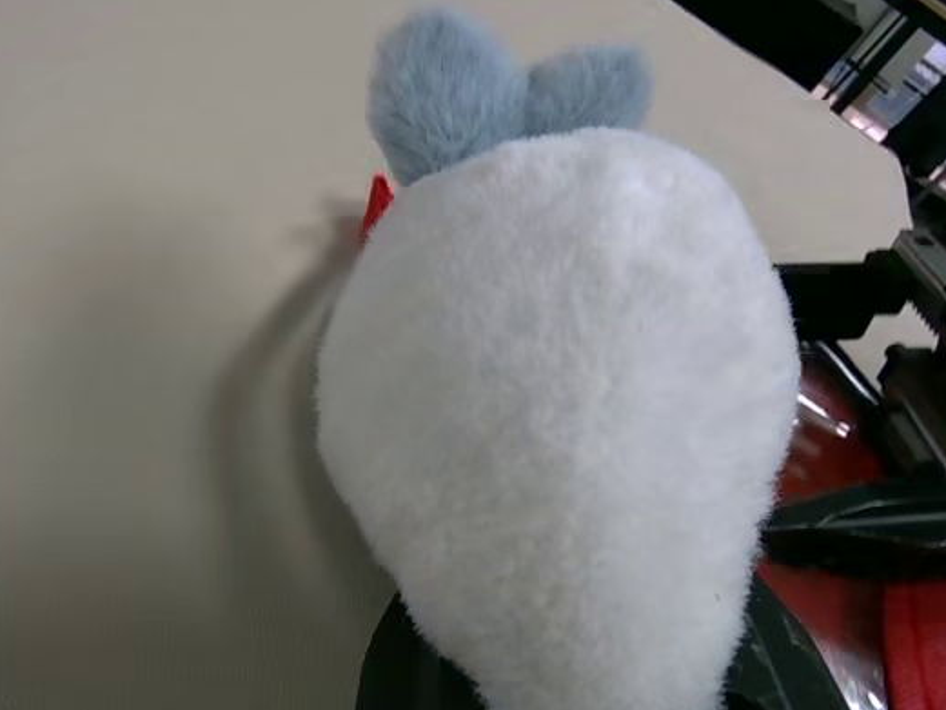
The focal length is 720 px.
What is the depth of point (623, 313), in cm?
6.0
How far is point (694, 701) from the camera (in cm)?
6.1
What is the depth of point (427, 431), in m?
0.06
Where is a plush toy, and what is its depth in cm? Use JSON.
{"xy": [561, 456], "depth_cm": 5.7}
